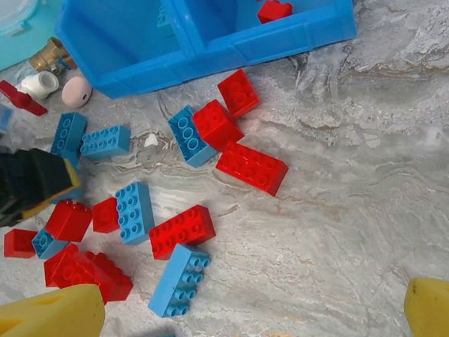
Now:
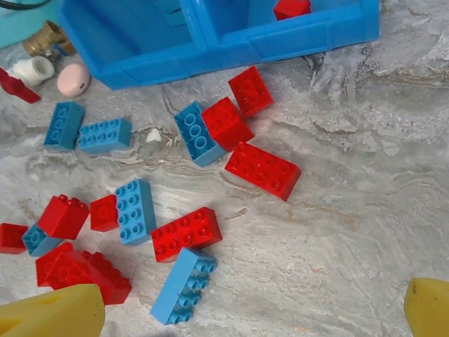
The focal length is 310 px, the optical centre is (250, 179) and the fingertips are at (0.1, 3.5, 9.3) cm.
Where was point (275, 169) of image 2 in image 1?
[262, 166]
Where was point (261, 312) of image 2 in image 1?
[253, 303]
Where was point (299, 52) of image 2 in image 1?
[283, 53]
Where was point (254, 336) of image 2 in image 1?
[247, 326]
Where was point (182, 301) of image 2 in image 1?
[178, 295]
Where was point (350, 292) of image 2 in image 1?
[336, 280]
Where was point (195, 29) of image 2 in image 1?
[183, 37]
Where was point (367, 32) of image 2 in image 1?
[344, 30]
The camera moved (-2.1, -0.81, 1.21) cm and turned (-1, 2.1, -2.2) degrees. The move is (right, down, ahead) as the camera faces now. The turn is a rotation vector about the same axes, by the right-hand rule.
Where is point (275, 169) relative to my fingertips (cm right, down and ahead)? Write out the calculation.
Same point in image 1: (262, 166)
Lens distortion: small
Without the rotation = (262, 166) rotated by (1, -2.1, 2.2) degrees = (251, 161)
Disparity in x = 251 - 275 = -24 px
Pixels from centre = 251 - 250 = 1 px
Depth = (focal length * move right - pixels from centre * move ahead) / disparity = (310 * (-2.1) - 1 * 1.21) / (-24) = (-651 - 1.21) / (-24) = -652.21 / (-24) = 27.2 cm
Right of the camera = (x - centre x) * depth / focal length = (275 - 250) * 27.2 / 310 = 2.2 cm
Down from the camera = (y - centre y) * depth / focal length = (169 - 179) * 27.2 / 310 = -0.9 cm
Offset = (right, down, depth) - fingertips = (2.2, -0.9, 27.2) - (0.1, 3.5, 9.3) = (2.1, -4.4, 17.9) cm
Between the fingers? no
